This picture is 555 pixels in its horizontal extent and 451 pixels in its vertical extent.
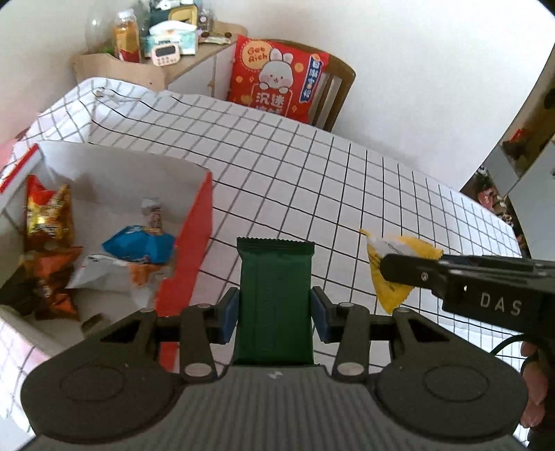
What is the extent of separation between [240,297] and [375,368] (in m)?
0.230

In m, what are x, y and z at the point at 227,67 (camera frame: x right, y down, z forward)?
(-0.172, -0.604, 0.804)

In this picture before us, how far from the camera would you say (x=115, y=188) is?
0.278 meters

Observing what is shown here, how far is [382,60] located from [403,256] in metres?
1.006

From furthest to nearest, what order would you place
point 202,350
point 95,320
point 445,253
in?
point 445,253 > point 95,320 > point 202,350

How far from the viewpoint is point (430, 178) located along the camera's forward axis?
0.502 metres

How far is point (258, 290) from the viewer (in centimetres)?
12.9

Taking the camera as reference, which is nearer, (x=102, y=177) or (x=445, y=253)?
(x=102, y=177)

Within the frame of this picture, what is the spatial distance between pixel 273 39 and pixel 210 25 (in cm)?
26.2

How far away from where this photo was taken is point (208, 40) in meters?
0.695

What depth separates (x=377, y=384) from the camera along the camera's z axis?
0.168 ft

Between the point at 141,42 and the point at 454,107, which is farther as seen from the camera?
the point at 454,107

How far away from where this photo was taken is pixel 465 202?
48.6 centimetres

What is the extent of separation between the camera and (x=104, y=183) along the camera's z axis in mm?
275

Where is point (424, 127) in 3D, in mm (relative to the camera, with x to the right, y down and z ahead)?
(678, -472, 965)

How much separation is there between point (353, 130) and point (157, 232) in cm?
106.5

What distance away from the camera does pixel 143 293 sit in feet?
0.741

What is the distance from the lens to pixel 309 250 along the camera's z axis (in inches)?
5.41

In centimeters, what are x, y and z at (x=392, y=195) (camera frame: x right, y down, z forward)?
(21.4, -6.6, 43.7)

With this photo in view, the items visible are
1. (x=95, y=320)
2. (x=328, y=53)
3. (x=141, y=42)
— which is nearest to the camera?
(x=95, y=320)

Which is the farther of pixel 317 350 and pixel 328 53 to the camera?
pixel 328 53

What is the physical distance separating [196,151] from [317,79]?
70.4 cm

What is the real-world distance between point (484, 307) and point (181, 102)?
59.1 centimetres
